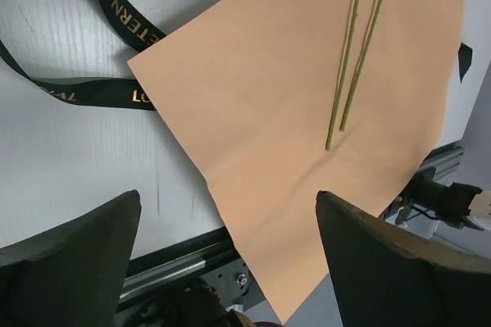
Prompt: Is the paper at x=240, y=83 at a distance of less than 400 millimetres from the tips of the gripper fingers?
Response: yes

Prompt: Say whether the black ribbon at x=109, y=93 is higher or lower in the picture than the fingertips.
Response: higher

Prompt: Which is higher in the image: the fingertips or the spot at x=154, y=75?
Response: the spot at x=154, y=75

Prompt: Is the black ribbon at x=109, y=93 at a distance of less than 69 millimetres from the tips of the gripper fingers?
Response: no

